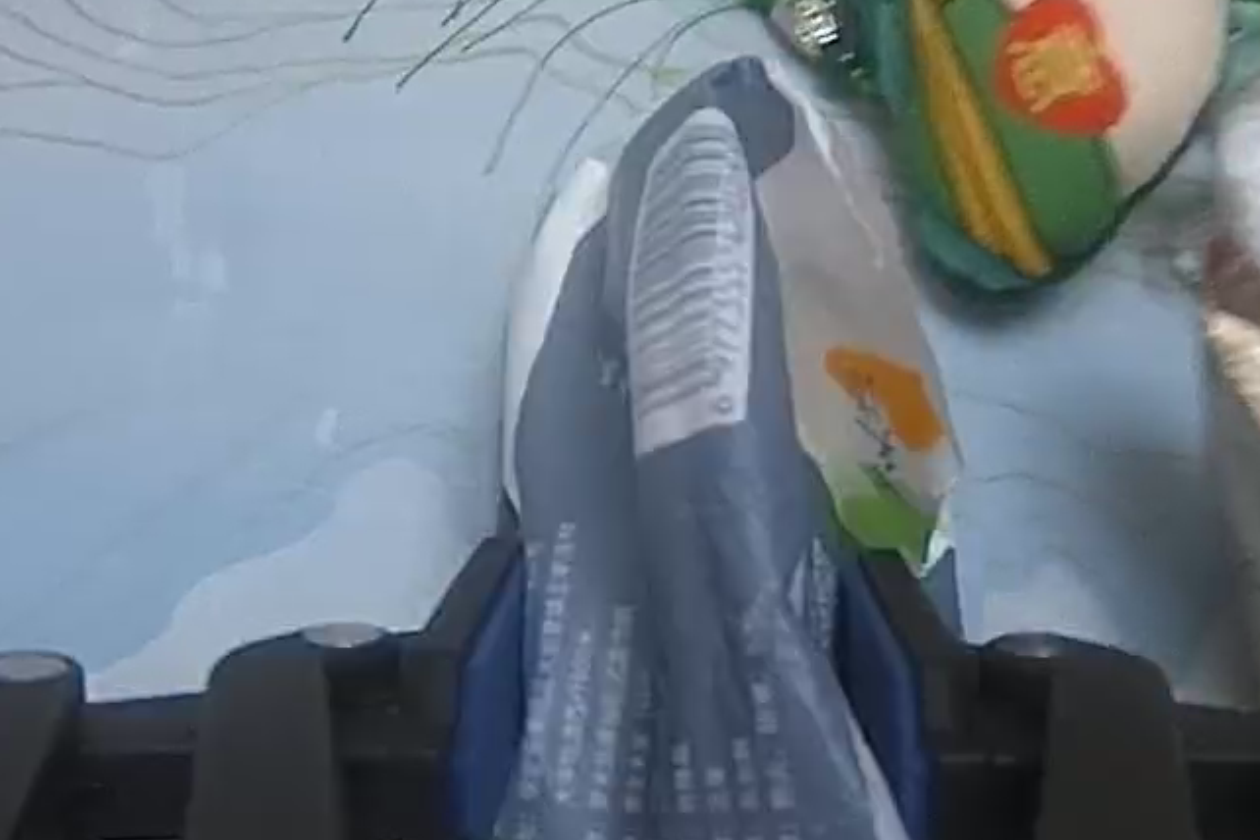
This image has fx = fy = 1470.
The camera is 20.2 centimeters above the table.
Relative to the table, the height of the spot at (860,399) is 7.1 centimeters.
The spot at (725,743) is 8.4 centimeters above the table.
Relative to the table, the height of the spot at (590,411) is 7.3 centimeters.
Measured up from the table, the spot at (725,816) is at 8.4 centimeters.
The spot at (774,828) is 8.5 centimeters above the table.
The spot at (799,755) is 8.6 centimeters above the table.
